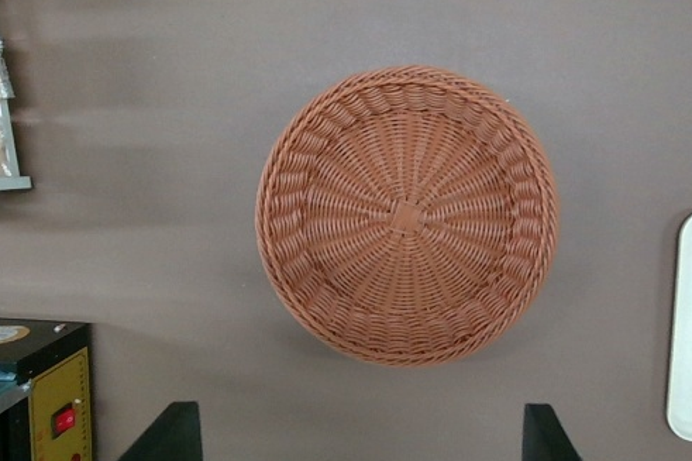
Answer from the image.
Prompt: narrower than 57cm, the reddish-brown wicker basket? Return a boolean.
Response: true

